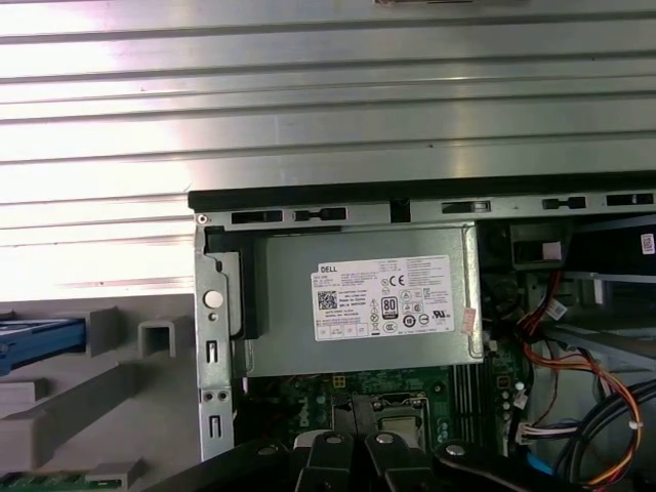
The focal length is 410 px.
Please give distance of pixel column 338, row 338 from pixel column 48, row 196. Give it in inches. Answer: approximately 12.9 in
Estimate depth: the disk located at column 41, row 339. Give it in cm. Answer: approximately 28.2 cm
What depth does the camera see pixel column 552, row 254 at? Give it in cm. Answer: approximately 22.9 cm
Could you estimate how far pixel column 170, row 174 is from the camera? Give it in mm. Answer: approximately 381 mm
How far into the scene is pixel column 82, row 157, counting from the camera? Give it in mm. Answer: approximately 380 mm
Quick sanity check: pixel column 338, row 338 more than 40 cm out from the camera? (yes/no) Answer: no
